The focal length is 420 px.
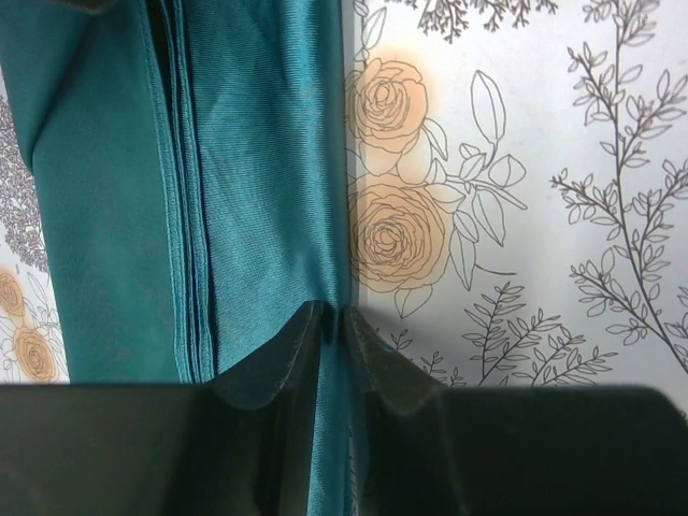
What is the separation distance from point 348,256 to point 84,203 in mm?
126

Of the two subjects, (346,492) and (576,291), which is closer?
(576,291)

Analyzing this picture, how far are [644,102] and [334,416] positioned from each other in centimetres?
13.2

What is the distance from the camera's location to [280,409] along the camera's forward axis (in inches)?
2.40

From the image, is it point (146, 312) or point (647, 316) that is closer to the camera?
point (647, 316)

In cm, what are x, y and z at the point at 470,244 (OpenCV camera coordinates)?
(4.2, -0.5, 13.0)

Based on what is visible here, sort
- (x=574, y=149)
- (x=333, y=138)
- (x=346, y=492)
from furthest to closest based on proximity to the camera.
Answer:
(x=346, y=492) → (x=333, y=138) → (x=574, y=149)

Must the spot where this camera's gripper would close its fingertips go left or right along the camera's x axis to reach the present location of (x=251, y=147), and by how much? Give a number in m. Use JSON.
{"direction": "left", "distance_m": 0.028}

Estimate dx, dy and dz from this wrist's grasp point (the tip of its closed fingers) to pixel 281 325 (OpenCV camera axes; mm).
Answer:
(-19, 6, 10)

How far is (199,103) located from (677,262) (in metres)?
0.157

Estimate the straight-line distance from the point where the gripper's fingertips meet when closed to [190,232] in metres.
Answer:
0.067

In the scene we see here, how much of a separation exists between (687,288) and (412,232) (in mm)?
75

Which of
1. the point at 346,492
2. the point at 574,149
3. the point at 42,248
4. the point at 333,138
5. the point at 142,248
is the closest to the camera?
the point at 574,149

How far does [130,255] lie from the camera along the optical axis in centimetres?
18.6

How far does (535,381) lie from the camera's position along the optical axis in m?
0.131

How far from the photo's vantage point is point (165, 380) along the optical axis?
0.633 ft

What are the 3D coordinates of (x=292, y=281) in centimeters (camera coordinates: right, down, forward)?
(-1.5, 0.7, 15.2)

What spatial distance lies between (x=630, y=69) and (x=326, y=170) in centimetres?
8.4

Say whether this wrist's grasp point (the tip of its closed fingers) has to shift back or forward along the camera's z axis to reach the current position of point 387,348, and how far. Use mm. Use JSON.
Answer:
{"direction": "back", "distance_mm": 50}

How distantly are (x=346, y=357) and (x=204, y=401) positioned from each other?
0.117m

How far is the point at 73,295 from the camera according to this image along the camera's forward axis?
0.201 meters

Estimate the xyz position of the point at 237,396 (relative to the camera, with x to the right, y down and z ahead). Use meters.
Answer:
(-0.016, 0.022, 0.070)

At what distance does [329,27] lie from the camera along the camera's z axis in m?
0.126

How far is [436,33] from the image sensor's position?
0.120 metres

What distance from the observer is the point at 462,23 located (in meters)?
0.117

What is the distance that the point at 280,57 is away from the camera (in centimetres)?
13.3

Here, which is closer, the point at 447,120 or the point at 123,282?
the point at 447,120
